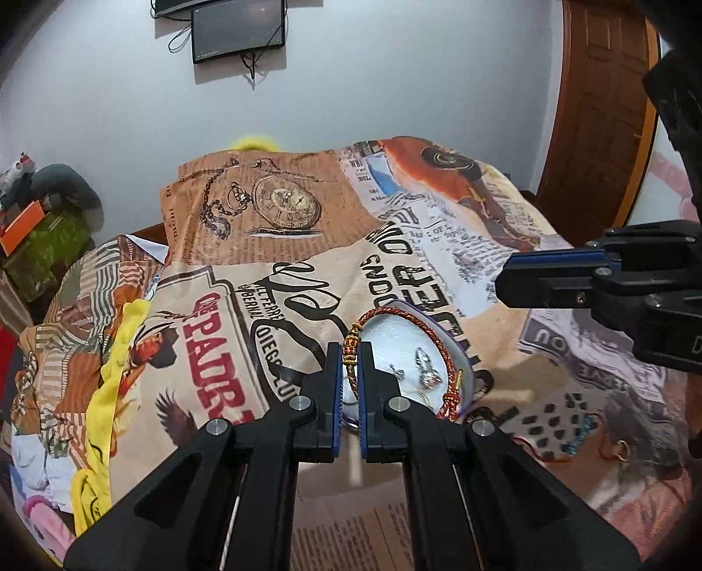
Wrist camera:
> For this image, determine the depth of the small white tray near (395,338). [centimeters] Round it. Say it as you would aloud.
twenty centimetres
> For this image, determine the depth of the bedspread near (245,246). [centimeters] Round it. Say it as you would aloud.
thirty-eight centimetres
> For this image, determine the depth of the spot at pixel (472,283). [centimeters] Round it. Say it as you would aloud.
twenty-six centimetres
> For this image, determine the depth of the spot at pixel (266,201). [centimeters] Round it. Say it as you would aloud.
forty-four centimetres
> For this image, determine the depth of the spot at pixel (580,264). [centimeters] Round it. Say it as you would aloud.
eight centimetres
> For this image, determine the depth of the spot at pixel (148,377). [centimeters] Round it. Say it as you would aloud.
seventeen centimetres
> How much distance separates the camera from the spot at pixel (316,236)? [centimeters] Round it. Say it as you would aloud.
forty-five centimetres
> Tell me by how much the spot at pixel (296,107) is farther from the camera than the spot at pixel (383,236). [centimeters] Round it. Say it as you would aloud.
seventy-two centimetres
